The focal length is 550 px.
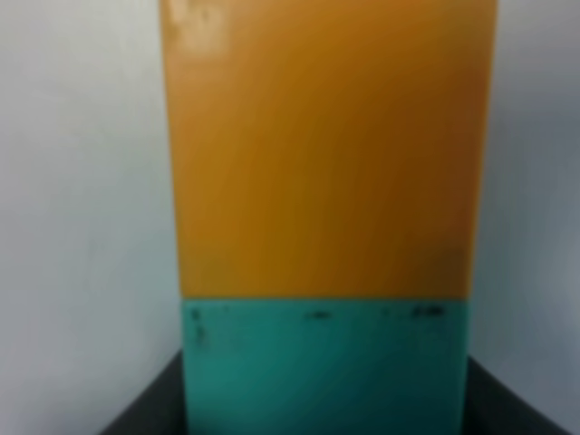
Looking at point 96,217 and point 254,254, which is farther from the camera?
point 96,217

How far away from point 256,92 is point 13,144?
51mm

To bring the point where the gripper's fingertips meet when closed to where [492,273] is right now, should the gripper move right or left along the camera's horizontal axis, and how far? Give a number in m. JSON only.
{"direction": "right", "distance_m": 0.037}

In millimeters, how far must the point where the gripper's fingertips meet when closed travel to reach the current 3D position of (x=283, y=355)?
40

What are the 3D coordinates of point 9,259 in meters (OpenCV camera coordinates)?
(-0.052, 0.008, 0.103)

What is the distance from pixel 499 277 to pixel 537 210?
0.015m

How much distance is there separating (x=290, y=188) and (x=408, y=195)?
0.016 metres

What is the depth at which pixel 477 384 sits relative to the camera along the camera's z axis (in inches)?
3.66

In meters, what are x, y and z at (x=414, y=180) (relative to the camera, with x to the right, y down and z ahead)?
(0.016, -0.005, 0.073)

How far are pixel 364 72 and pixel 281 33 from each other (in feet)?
0.037

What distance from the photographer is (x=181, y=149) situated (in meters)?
0.072

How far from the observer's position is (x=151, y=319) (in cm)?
10.7

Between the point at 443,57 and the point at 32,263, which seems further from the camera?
the point at 32,263

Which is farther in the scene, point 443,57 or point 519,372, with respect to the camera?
point 519,372

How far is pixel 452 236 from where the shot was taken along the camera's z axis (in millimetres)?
75

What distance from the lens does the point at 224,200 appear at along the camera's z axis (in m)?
0.074

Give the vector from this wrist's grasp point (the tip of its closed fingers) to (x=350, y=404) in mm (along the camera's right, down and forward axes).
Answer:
(6, -1, -36)

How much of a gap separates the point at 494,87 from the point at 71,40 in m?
0.073

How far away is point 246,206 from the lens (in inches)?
2.92

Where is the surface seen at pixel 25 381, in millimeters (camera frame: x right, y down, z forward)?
(-52, 32, 109)

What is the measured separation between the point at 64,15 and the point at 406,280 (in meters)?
0.069

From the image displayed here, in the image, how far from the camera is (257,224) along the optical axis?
2.95 inches

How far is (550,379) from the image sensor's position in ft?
0.301

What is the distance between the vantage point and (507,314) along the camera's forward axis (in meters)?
0.111
